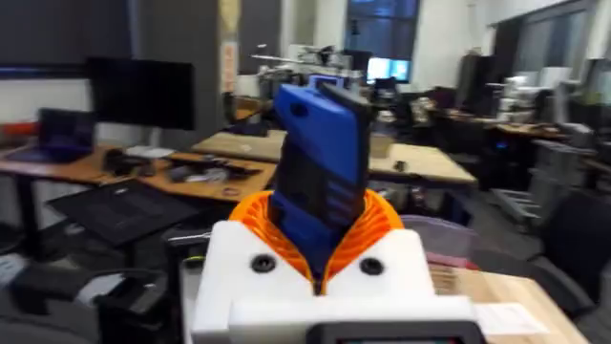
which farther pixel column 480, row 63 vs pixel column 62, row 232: pixel column 480, row 63
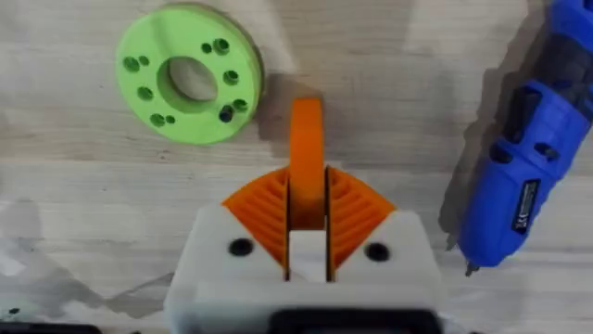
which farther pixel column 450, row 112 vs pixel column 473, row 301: pixel column 473, row 301
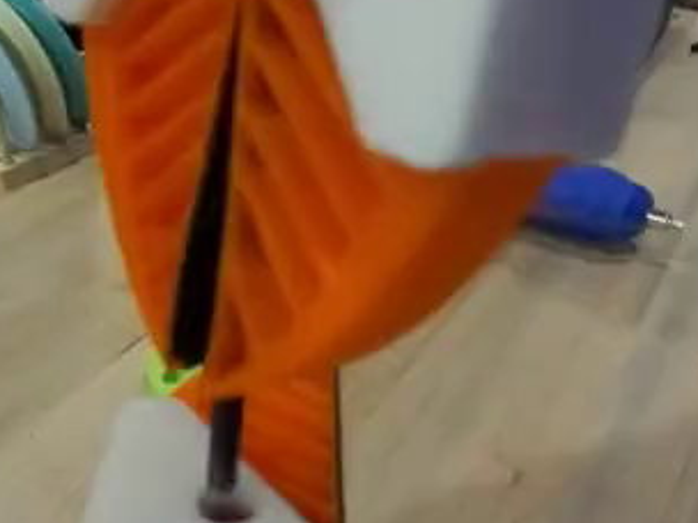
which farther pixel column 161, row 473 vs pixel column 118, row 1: pixel column 118, row 1
